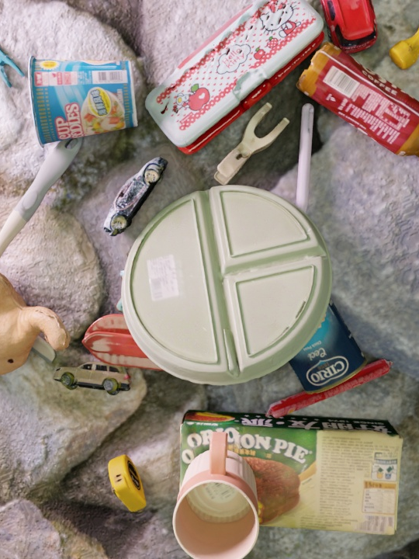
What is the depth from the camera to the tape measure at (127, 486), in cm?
82.8
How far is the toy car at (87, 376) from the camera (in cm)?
82.9
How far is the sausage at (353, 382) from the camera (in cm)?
80.1
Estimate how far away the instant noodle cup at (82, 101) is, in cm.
77.8
